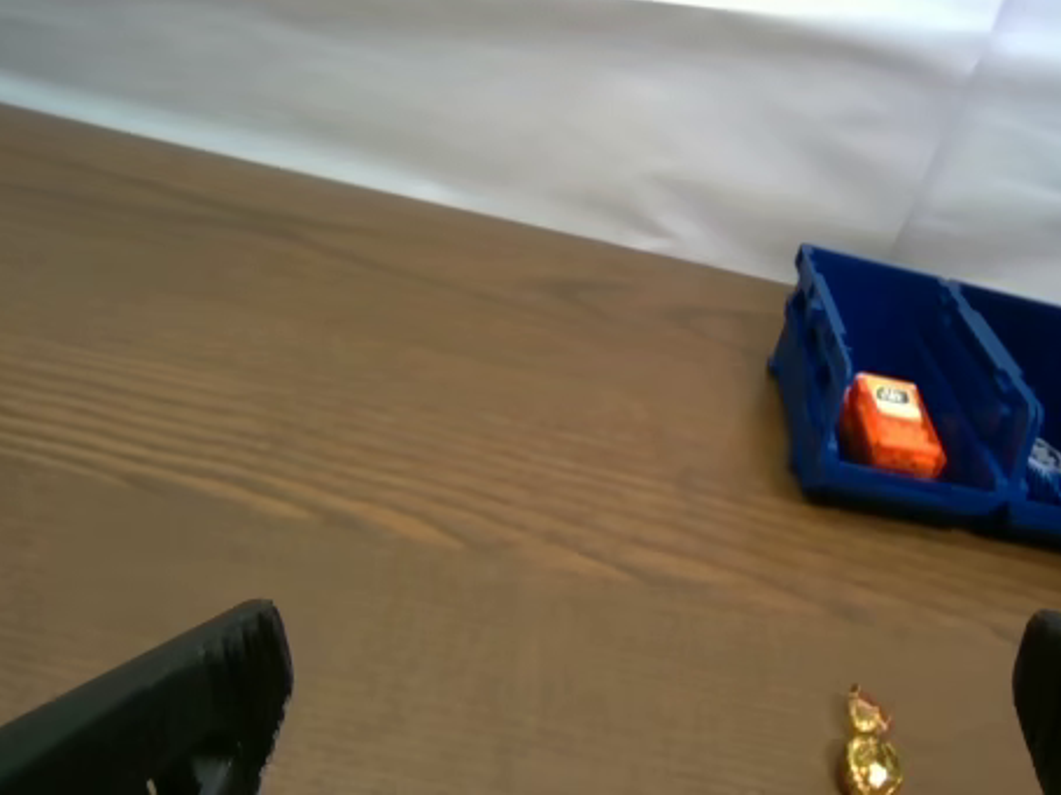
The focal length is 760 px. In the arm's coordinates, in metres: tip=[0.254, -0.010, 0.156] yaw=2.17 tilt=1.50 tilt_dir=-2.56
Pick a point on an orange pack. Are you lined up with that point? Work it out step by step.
Orange pack: at (889, 434)
Going straight down, the gripper lands: below the picture
Offset right in the picture ≈ 0.145 m
Offset up in the picture ≈ 0.260 m
Picture right, in the arm's axes = (cos(yaw), sin(yaw)) = (cos(2.17), sin(2.17)) = (-0.564, 0.826)
Picture up, in the arm's axes = (-sin(yaw), cos(yaw)) = (-0.826, -0.564)
Move = offset right × picture right + offset up × picture up = 0.145 × (-0.564, 0.826) + 0.260 × (-0.826, -0.564) = (-0.297, -0.027) m
Target = tip + move = (0.254, -0.010) + (-0.297, -0.027) = (-0.043, -0.037) m
Distance to move = √((-0.297)² + (-0.027)²) = 0.298 m
Lined up (within 0.02 m)? 0.298 ≥ 0.02, so no
